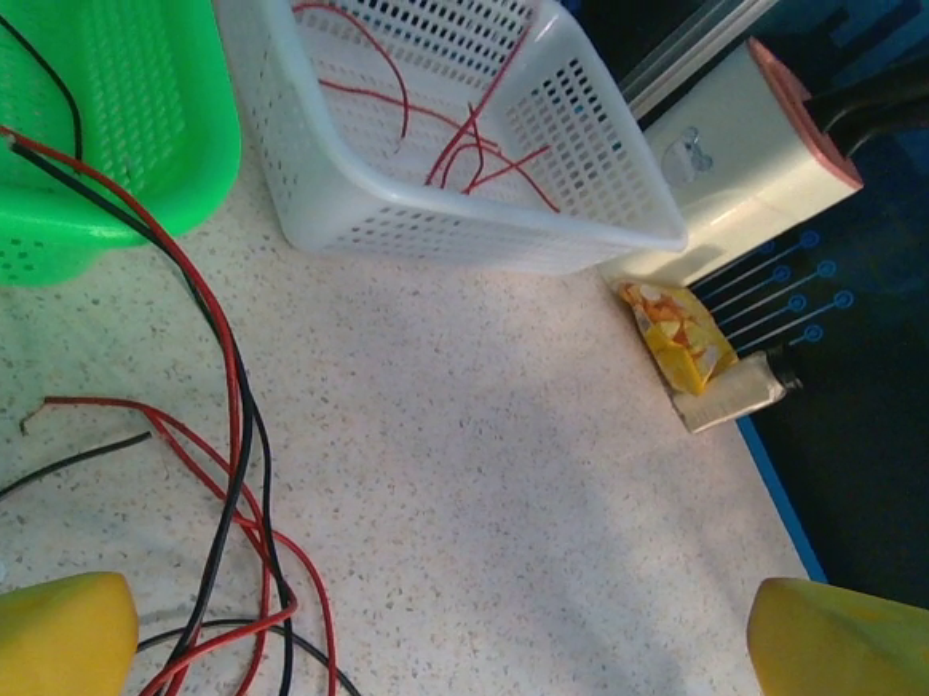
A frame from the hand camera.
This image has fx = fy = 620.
Question: If the photo were flipped horizontally, which side would the green basket at pixel (141,63) be on, left or right? Format: JSON
Answer: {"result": "right"}

Question: If you stood beside the camera facing the same way as the lens, which side is the green basket at pixel (141,63) on, left or right? Format: JSON
Answer: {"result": "left"}

